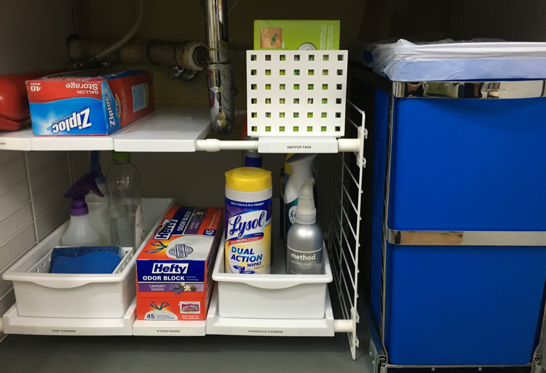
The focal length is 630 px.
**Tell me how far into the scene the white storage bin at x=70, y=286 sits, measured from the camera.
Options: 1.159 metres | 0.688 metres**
1.159 metres

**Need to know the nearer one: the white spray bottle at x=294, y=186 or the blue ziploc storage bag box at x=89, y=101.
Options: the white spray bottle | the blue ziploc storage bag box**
the blue ziploc storage bag box

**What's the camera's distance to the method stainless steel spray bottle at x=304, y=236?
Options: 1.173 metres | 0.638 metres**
1.173 metres

